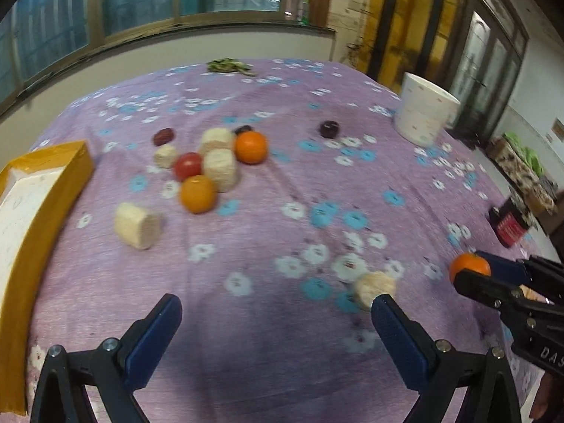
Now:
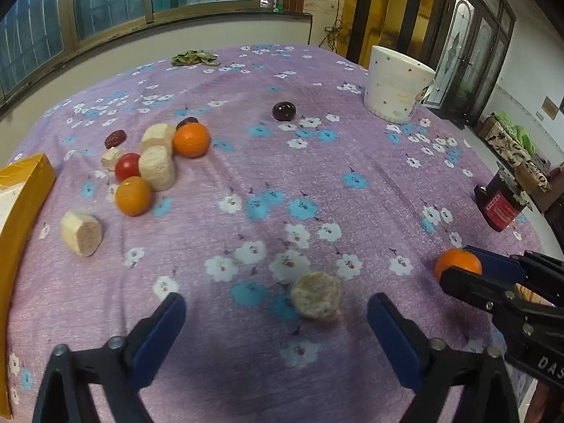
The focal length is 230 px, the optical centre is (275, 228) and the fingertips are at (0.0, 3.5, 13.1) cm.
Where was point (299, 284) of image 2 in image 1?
[363, 281]
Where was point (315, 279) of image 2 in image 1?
[376, 277]
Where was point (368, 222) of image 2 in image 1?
[406, 235]
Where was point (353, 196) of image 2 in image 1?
[394, 211]
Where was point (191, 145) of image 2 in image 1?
[252, 152]
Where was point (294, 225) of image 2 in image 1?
[349, 233]
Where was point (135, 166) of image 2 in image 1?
[198, 165]
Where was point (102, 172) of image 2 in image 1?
[155, 168]
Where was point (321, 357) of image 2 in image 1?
[378, 344]
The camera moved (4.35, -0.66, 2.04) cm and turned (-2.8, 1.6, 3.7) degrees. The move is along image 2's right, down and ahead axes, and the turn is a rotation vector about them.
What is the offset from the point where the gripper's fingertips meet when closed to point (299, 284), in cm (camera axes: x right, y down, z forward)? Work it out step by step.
In image 1: (363, 281)
Lens distortion: too large to triangulate
Depth ≈ 12.8 cm
Right of the camera = (x - centre x) · depth / focal length = (299 - 275) · 12.8 / 230 = 1.3 cm
Down from the camera = (y - centre y) · depth / focal length = (284 - 228) · 12.8 / 230 = 3.1 cm
From the fingertips = (right, down, depth) - fingertips = (1.3, 3.1, 12.8) - (0.0, 3.5, 13.1) = (1.3, -0.4, -0.3) cm
If I closed now, would that point be between the fingertips? yes
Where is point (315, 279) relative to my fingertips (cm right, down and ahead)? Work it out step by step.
In image 1: (376, 277)
Lens distortion: too large to triangulate
Depth ≈ 12.8 cm
Right of the camera = (x - centre x) · depth / focal length = (315 - 275) · 12.8 / 230 = 2.2 cm
Down from the camera = (y - centre y) · depth / focal length = (279 - 228) · 12.8 / 230 = 2.8 cm
From the fingertips = (right, down, depth) - fingertips = (2.2, 2.8, 12.8) - (0.0, 3.5, 13.1) = (2.2, -0.7, -0.3) cm
If I closed now, would that point be between the fingertips? maybe
